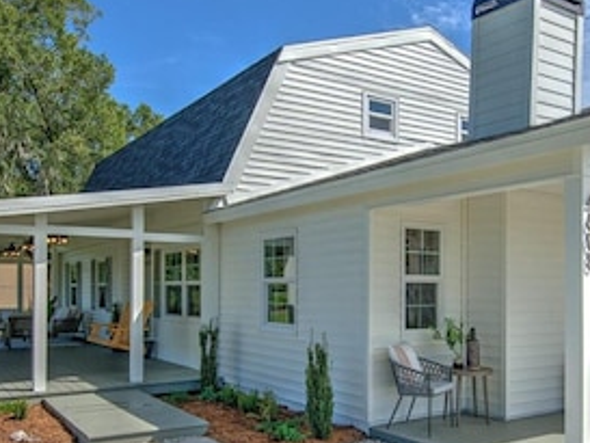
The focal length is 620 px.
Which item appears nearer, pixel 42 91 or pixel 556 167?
pixel 556 167

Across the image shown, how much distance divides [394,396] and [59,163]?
56.4ft

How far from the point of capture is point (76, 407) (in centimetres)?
791

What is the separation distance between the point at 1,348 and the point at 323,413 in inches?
424

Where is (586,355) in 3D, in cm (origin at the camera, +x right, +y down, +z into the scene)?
(226, 105, 460)

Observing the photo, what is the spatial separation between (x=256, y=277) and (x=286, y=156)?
2576mm

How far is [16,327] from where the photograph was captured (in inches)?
581

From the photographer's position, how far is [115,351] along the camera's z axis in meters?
13.6

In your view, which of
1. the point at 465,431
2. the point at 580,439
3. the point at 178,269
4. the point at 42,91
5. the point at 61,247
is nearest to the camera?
the point at 580,439

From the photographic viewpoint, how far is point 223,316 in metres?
10.2

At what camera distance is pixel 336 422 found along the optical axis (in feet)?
24.4

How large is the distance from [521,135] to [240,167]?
5887 millimetres

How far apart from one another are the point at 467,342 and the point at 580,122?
11.1ft

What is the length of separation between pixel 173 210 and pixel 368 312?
536 centimetres

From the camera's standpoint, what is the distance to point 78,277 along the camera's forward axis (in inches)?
699

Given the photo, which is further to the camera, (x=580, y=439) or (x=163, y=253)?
(x=163, y=253)

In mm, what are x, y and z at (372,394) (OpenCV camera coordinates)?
(923, 2050, 7045)

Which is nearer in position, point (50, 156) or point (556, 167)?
point (556, 167)

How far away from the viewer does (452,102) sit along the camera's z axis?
12813 mm

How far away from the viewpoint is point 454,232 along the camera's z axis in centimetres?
773

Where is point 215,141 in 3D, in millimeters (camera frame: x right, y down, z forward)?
(-1441, -1397, 11710)

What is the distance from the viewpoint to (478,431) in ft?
21.7

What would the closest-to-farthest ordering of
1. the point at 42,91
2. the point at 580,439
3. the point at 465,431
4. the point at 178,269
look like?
the point at 580,439 < the point at 465,431 < the point at 178,269 < the point at 42,91
